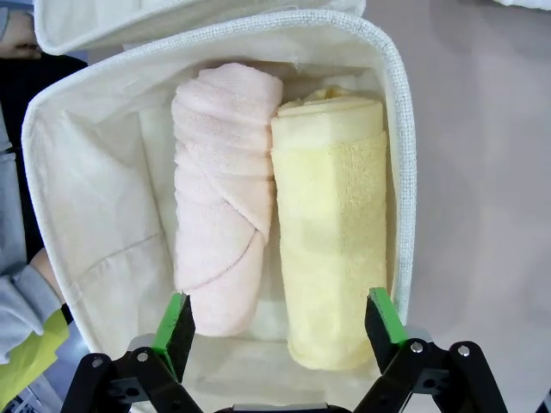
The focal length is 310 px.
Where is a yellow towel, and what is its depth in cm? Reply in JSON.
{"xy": [330, 137], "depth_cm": 17.3}
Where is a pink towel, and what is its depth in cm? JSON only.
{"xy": [222, 109], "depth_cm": 19.2}
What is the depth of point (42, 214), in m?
0.161
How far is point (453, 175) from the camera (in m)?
0.238
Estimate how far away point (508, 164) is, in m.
0.223
